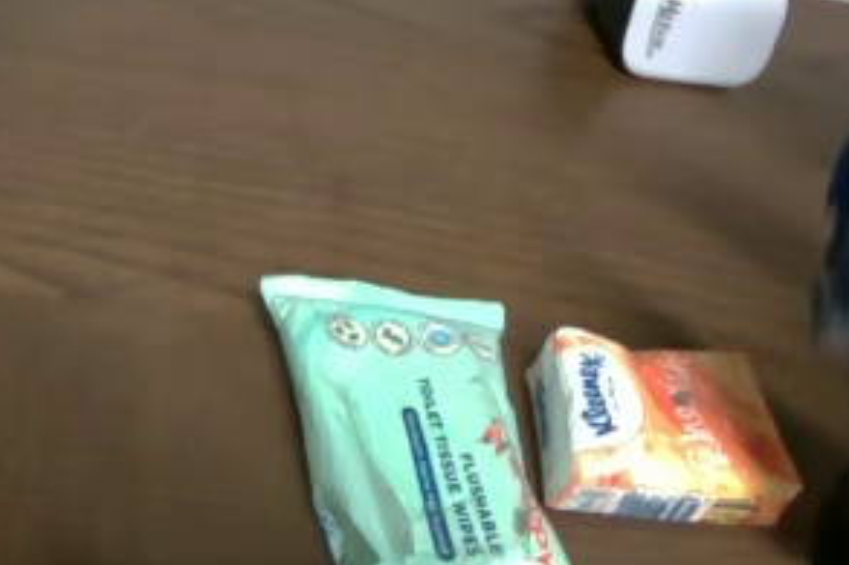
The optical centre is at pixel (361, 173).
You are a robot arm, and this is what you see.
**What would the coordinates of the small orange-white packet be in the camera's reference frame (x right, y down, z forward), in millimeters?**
[88, 81, 276]

